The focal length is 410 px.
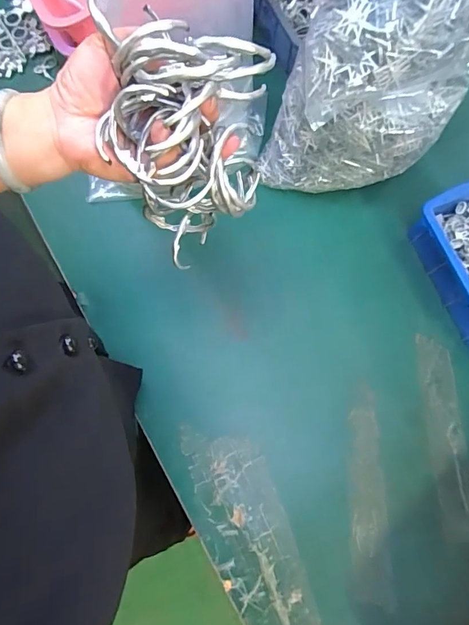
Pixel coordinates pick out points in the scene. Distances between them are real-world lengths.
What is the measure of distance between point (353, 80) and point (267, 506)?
0.45m

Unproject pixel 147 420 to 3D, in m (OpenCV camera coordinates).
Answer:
(-0.104, 0.125, 0.481)

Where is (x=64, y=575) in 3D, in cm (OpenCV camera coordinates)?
(-7.2, 11.0, 17.6)

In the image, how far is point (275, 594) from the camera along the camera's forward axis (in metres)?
0.45

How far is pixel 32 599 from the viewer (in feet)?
0.53

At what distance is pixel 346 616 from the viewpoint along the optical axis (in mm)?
452

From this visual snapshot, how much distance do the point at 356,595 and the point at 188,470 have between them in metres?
0.22

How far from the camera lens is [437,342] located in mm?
522

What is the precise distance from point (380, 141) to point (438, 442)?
351 millimetres

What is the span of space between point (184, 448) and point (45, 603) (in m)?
0.32

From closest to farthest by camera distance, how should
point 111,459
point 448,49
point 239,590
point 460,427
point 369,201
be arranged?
1. point 111,459
2. point 448,49
3. point 239,590
4. point 460,427
5. point 369,201

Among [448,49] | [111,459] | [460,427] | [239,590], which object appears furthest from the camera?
[460,427]

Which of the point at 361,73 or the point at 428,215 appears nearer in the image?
the point at 361,73

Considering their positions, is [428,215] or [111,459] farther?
[428,215]

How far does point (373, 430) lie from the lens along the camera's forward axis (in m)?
0.49

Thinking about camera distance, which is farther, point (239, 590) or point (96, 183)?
point (96, 183)

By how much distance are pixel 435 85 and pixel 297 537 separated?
0.49 meters

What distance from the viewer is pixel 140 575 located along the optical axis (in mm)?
1109

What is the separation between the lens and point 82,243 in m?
0.54

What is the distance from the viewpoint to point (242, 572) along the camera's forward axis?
0.46 m

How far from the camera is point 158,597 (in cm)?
108.7

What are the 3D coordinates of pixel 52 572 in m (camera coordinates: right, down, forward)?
(-0.076, 0.106, 0.171)

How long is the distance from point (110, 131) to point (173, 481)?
38.2cm
